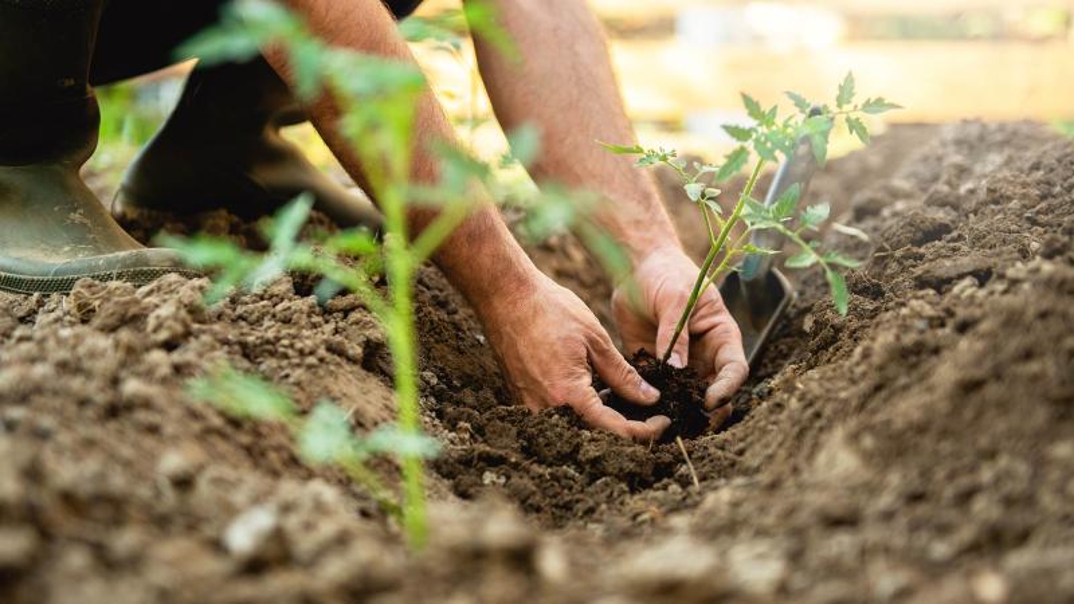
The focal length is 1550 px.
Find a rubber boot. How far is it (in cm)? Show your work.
Position in the image: (232, 152)
Edges: (149, 144), (375, 208)
Size in pixels = √((375 - 149)² + (208 - 144)²) = 235 px
Actual size ≈ 23.8 cm
Distance = focal length × actual size / size in pixels = 1550 × 23.8 / 235 = 157.0 cm
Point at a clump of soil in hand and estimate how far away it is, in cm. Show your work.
Position in the image: (671, 397)
Edges: (630, 363), (708, 426)
Size in pixels = √((708 - 630)² + (426 - 363)²) = 100 px
Actual size ≈ 8.2 cm
Distance = focal length × actual size / size in pixels = 1550 × 8.2 / 100 = 127.1 cm
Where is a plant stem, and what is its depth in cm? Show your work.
Position in the image: (712, 258)
Edges: (661, 360), (763, 159)
Size in pixels = √((763 - 661)² + (360 - 159)²) = 225 px
Actual size ≈ 17.7 cm
Distance = focal length × actual size / size in pixels = 1550 × 17.7 / 225 = 121.9 cm
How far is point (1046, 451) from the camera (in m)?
0.914
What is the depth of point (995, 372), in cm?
97.0
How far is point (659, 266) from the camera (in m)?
1.371
